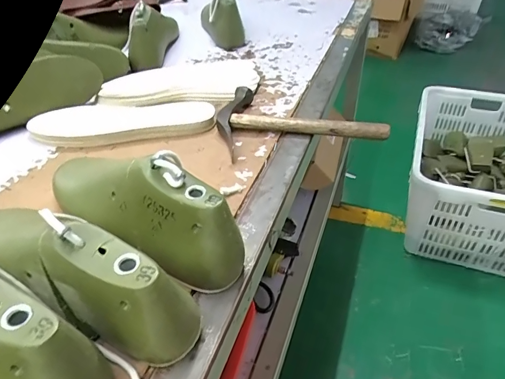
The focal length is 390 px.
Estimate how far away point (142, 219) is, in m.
0.33
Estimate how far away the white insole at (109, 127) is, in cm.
55.9
